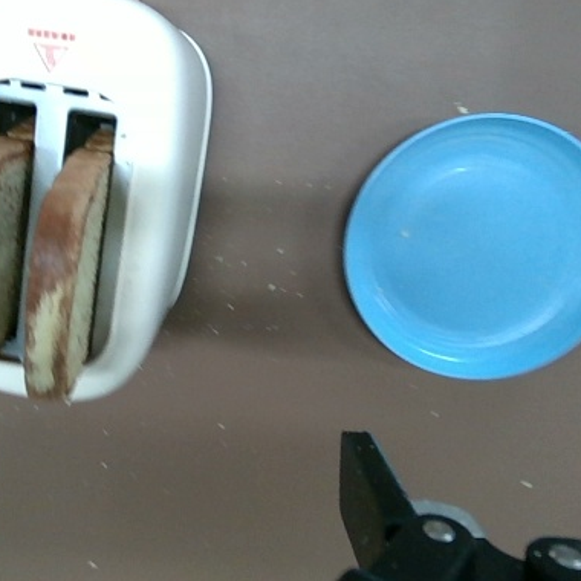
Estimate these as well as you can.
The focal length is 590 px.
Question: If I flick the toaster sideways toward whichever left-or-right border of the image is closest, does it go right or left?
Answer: left

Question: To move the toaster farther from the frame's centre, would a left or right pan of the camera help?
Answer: right

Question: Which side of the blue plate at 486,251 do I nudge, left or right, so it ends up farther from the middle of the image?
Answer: left

